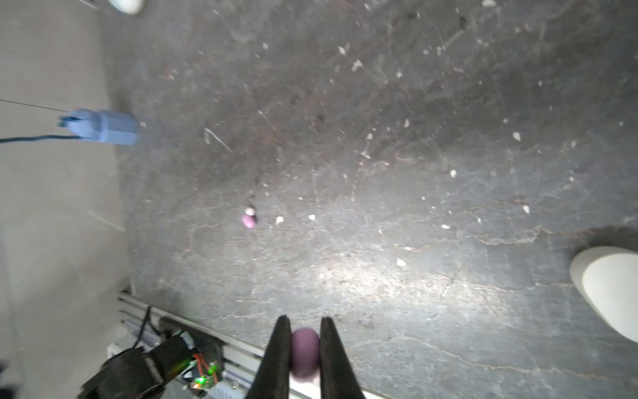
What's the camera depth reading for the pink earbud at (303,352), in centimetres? 8.6 cm
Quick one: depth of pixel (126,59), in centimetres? 47.3 cm
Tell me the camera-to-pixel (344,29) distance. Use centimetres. 24.3 cm
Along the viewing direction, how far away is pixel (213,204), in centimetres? 37.9 cm
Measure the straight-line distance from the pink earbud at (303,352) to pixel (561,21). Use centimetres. 27.3 cm
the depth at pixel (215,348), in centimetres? 39.7 cm
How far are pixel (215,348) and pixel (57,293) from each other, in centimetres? 43.1 cm
